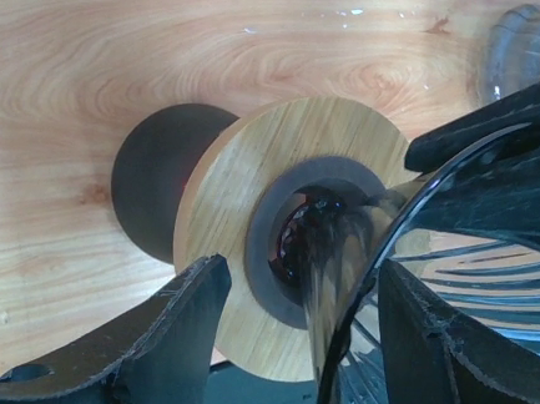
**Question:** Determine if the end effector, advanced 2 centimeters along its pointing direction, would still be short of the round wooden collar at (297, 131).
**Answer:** yep

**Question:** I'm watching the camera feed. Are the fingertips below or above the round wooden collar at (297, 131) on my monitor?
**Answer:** below

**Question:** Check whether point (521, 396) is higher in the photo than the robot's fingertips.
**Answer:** nope

